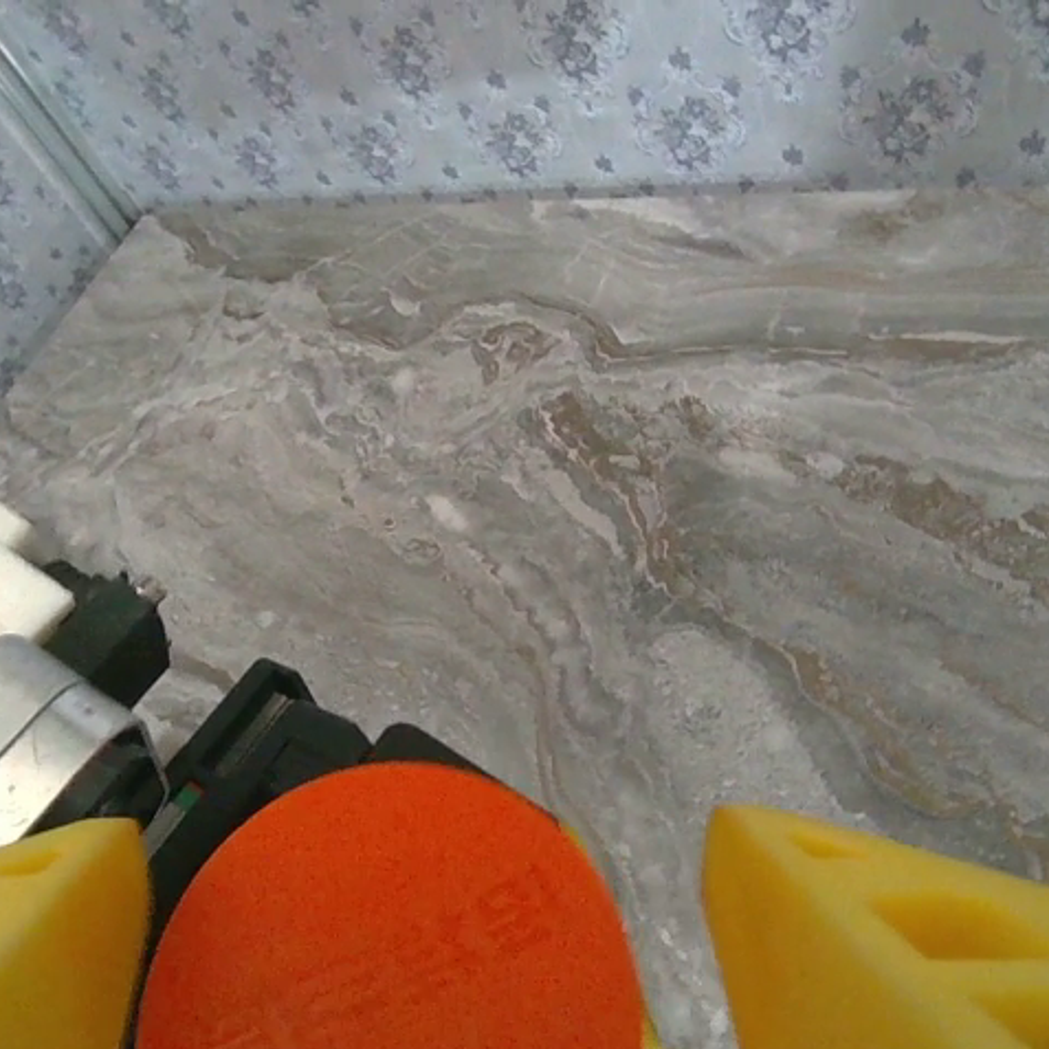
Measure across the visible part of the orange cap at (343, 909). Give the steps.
Real span: about 4.4 cm
Opposite edges: (177, 909), (614, 909)
Span in pixels = 614 - 177 = 437 px
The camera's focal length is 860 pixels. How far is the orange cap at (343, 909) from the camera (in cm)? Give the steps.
Distance = focal length * real span / span in pixels = 860 * 4.4 / 437 = 8.7 cm
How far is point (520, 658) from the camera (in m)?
0.40
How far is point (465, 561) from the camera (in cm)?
44.4
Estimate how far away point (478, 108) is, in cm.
56.4
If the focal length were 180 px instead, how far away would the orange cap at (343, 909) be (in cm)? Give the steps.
Distance = focal length * real span / span in pixels = 180 * 4.4 / 437 = 1.8 cm
